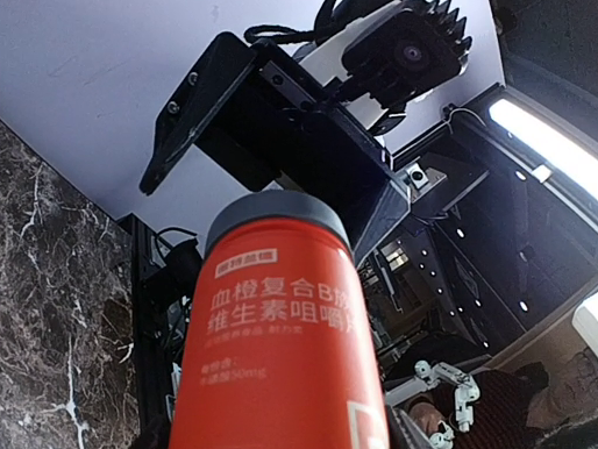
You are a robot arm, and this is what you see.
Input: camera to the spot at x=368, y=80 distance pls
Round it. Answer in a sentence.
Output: The depth of the spot at x=368, y=80 is 17 cm.
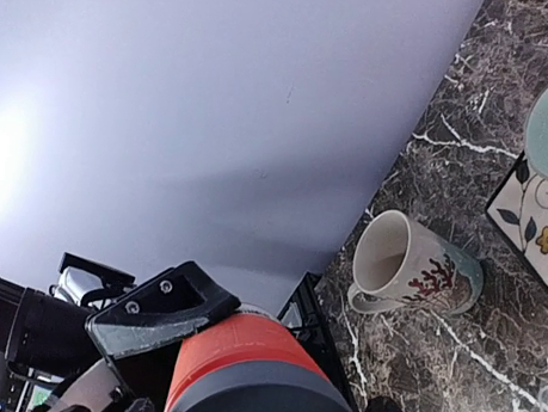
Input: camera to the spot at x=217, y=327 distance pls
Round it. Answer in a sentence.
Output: The depth of the spot at x=217, y=327 is 14 cm.
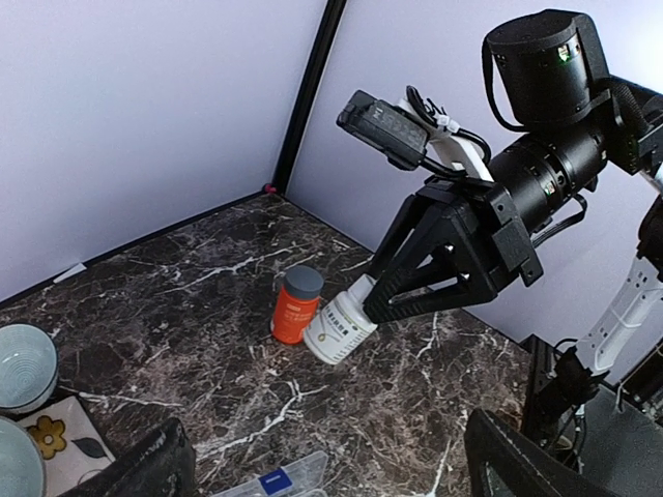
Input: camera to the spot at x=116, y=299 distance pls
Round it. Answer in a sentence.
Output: The depth of the spot at x=116, y=299 is 46 cm.
